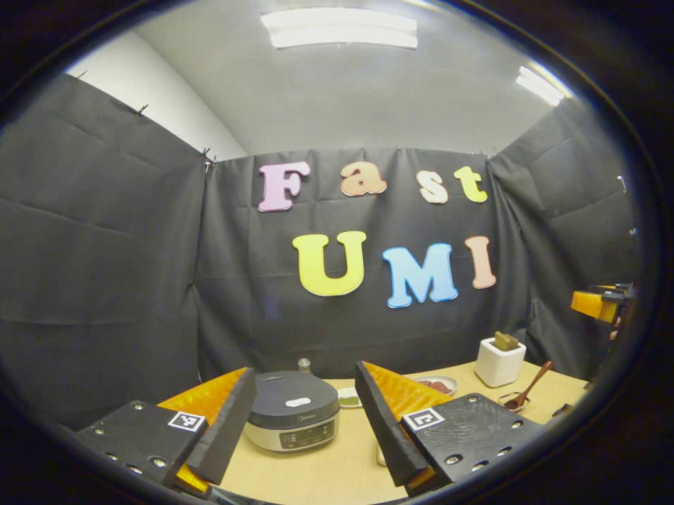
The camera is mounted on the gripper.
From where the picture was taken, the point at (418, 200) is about 1.20 meters away.
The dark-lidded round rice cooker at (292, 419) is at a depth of 0.31 meters.
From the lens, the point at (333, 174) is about 1.26 meters away.
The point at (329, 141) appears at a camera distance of 3.13 meters.
